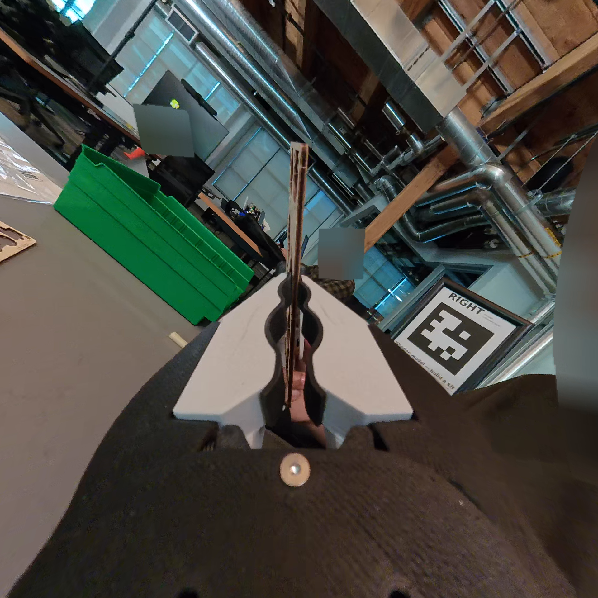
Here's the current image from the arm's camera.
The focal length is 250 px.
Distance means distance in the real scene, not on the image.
Compute the norm of the vector from the point at column 516, row 486 to the point at column 103, row 216.
0.57 m
Tell me how far into the scene the point at column 475, row 95 sits, measured from the camera.
2.55 m
Estimate the distance between the camera and the point at column 103, row 216.
0.37 m
